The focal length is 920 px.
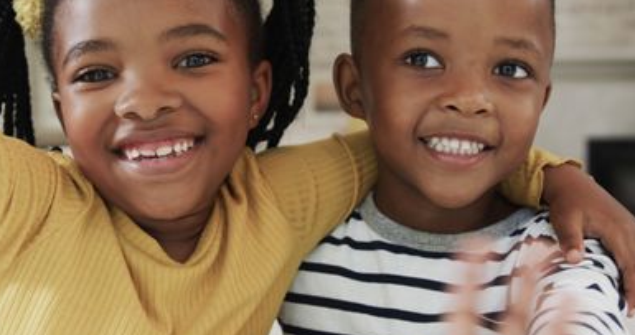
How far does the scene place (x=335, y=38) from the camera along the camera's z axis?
5.53 metres

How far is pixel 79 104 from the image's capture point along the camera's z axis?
902 mm

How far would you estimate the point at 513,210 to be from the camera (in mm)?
1153

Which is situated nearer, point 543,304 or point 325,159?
point 543,304

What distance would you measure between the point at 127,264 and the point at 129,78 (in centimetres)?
19

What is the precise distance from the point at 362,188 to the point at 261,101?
0.17m

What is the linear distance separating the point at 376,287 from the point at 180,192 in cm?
29

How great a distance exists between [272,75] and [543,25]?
1.10 feet

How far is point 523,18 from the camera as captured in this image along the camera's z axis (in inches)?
39.3

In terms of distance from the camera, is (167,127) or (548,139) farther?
(548,139)

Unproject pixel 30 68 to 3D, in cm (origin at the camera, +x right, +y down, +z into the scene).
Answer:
(-37, -13, 118)

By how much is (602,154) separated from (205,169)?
14.5ft

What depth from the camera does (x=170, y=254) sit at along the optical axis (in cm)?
101

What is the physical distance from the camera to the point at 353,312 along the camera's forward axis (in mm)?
1112

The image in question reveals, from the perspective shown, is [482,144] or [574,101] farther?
[574,101]

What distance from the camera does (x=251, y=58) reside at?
3.39ft

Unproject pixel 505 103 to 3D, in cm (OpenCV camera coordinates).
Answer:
(20, -7, 99)

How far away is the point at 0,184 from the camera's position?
0.79m

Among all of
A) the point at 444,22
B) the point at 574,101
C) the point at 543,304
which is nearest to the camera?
the point at 543,304

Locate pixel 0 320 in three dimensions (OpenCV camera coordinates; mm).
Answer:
(-299, 145, 864)

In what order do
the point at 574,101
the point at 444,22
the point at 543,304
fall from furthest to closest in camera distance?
the point at 574,101, the point at 444,22, the point at 543,304

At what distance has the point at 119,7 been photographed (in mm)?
901

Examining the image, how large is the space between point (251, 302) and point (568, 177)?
1.33 feet
